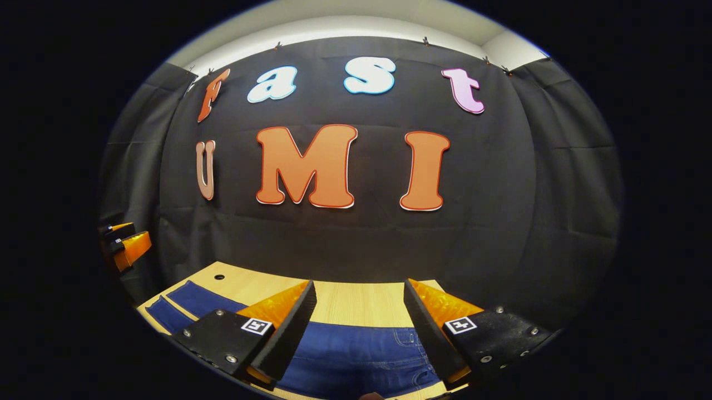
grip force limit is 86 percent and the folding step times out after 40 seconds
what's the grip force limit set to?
the grip force limit is 86 percent.
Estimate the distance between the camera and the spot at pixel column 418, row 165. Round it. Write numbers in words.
fifty-six centimetres
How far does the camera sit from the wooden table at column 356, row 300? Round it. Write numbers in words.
fifty-seven centimetres
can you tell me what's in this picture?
a fisheye view from a gripper shows blue denim clothing on a wooden table, with colorful letters stuck on a black cloth backdrop behind it.
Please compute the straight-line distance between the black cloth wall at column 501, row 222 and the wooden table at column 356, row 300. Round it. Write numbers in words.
seventy centimetres
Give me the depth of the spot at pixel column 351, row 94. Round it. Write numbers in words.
fifty-two centimetres
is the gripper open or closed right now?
the gripper is open.
